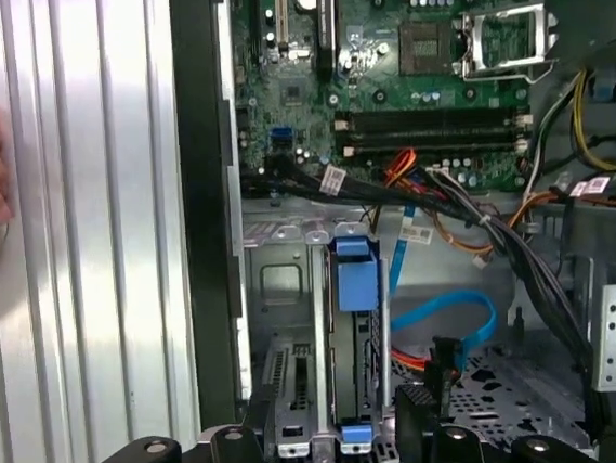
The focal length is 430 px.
3D dist the disk near x=354, y=346 to the spot at x=526, y=298: 171 millimeters
3D dist the dark plug near x=442, y=355 to the spot at x=318, y=273: 74 millimeters
3D dist the spot at x=191, y=218 to the spot at x=5, y=439: 371 millimeters
3D dist the spot at x=493, y=264 to the spot at x=70, y=401: 416 millimeters
nearer item, the dark plug near x=442, y=355 vs the disk near x=354, y=346: the dark plug
measured depth of the spot at x=70, y=401: 403 millimeters
